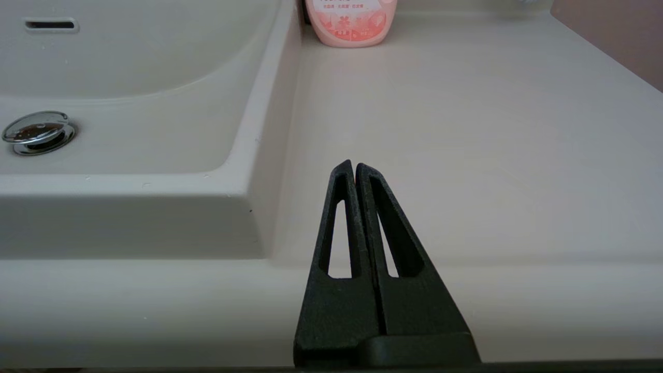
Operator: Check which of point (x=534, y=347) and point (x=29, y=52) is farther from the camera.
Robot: point (x=29, y=52)
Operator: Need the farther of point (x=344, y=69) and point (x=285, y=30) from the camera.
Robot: point (x=344, y=69)
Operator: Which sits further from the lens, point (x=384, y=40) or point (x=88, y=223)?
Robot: point (x=384, y=40)
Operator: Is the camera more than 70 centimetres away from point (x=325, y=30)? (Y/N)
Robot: N
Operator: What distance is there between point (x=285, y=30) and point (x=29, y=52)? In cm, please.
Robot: 35.3 centimetres
